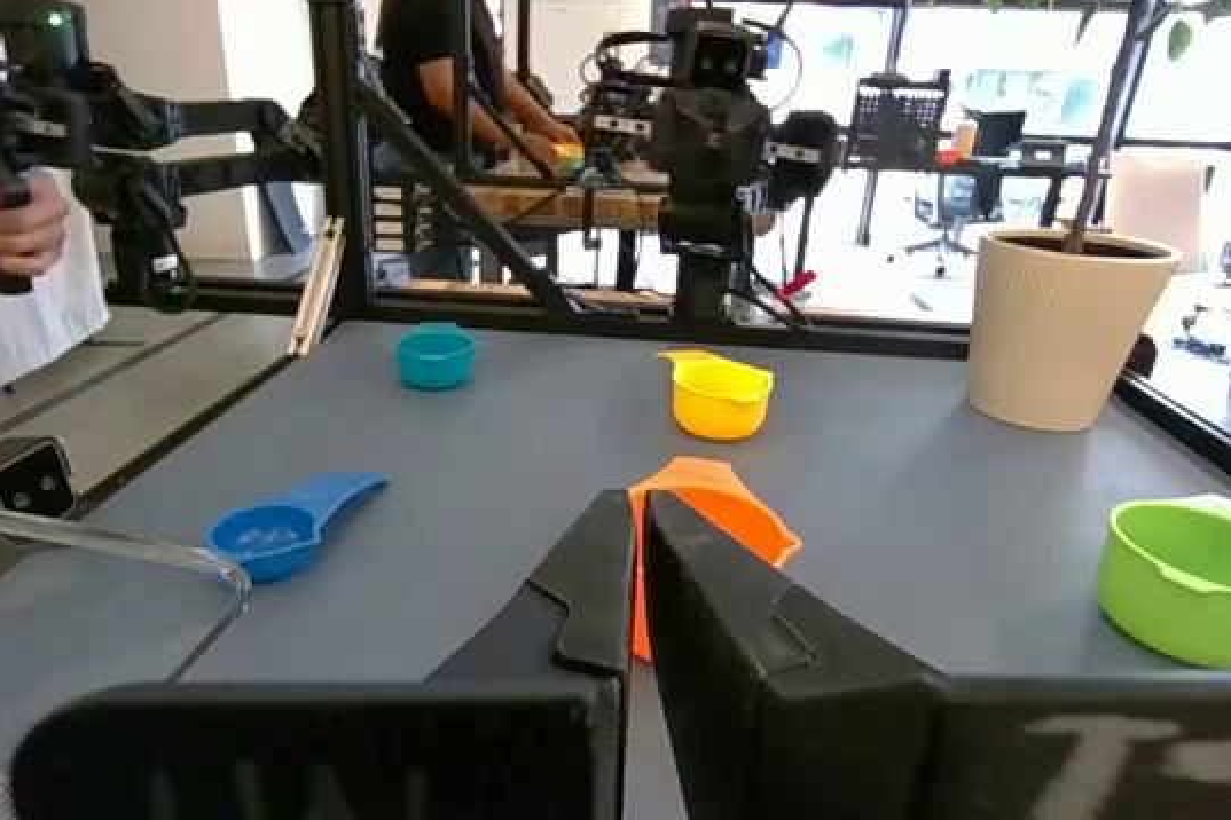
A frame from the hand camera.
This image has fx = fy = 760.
I'm wondering whether the small blue cup near x=434, y=349 is less wide than 1 in.
no

Can you tell me which is farther away, the green cup near x=1197, y=598 or the small blue cup near x=434, y=349?
the small blue cup

How far apart are the small blue cup near x=434, y=349 and the green cup near x=1197, y=598 in real space, point to point?
approximately 21.2 in

